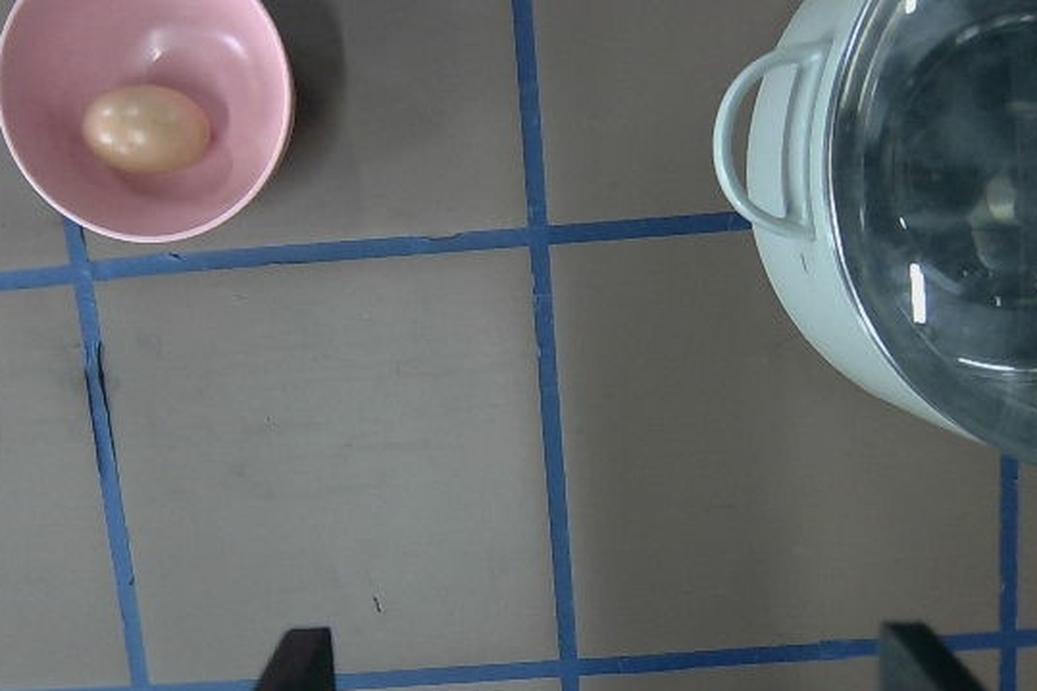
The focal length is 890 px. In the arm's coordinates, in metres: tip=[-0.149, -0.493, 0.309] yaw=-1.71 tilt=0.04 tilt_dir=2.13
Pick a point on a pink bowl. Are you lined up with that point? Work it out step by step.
Pink bowl: pixel (126, 10)
Spot straight below the gripper: (572, 358)
Gap right in the image ≈ -0.212 m
Gap up in the image ≈ 0.175 m
Image right, in the arm's axes = (cos(yaw), sin(yaw)) = (cos(-1.71), sin(-1.71)) = (-0.139, -0.990)
Image up, in the arm's axes = (-sin(yaw), cos(yaw)) = (0.990, -0.139)
Move = gap right · image right + gap up · image up = -0.212 · (-0.139, -0.990) + 0.175 · (0.990, -0.139) = (0.203, 0.186) m
Goal = tip + move = (-0.149, -0.493) + (0.203, 0.186) = (0.054, -0.307) m
Length of the move = √(0.203² + 0.186²) = 0.275 m
Lined up (within 0.02 m)? 0.275 ≥ 0.02, so no
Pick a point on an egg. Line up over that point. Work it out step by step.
Egg: pixel (143, 129)
Spot straight below the gripper: (572, 358)
Gap right in the image ≈ -0.201 m
Gap up in the image ≈ 0.118 m
Image right, in the arm's axes = (cos(yaw), sin(yaw)) = (cos(-1.71), sin(-1.71)) = (-0.139, -0.990)
Image up, in the arm's axes = (-sin(yaw), cos(yaw)) = (0.990, -0.139)
Move = gap right · image right + gap up · image up = -0.201 · (-0.139, -0.990) + 0.118 · (0.990, -0.139) = (0.145, 0.183) m
Goal = tip + move = (-0.149, -0.493) + (0.145, 0.183) = (-0.004, -0.310) m
Length of the move = √(0.145² + 0.183²) = 0.233 m
Lined up already (within 0.02 m)? 0.233 ≥ 0.02, so no
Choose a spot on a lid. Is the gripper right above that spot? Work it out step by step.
Lid: pixel (984, 141)
Spot straight below the gripper: (572, 358)
Gap right in the image ≈ 0.191 m
Gap up in the image ≈ 0.107 m
Image right, in the arm's axes = (cos(yaw), sin(yaw)) = (cos(-1.71), sin(-1.71)) = (-0.139, -0.990)
Image up, in the arm's axes = (-sin(yaw), cos(yaw)) = (0.990, -0.139)
Move = gap right · image right + gap up · image up = 0.191 · (-0.139, -0.990) + 0.107 · (0.990, -0.139) = (0.079, -0.204) m
Goal = tip + move = (-0.149, -0.493) + (0.079, -0.204) = (-0.070, -0.697) m
Length of the move = √(0.079² + (-0.204)²) = 0.219 m
Lined up (within 0.02 m)? 0.219 ≥ 0.02, so no
